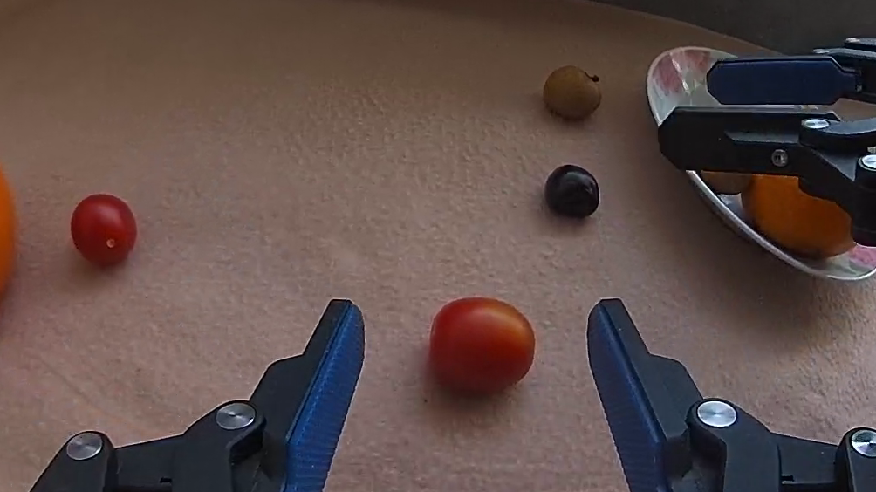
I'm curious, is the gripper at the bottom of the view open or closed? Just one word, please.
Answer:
Open
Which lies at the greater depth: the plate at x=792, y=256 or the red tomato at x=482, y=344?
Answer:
The plate, by depth.
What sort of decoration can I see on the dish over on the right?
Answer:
The pale dish has pink, petal-like markings around its rim.
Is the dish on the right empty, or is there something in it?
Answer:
It isn't empty; there is a round orange item and part of a brownish one in it.
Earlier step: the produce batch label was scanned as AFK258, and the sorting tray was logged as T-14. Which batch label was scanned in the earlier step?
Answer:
Batch label AFK258
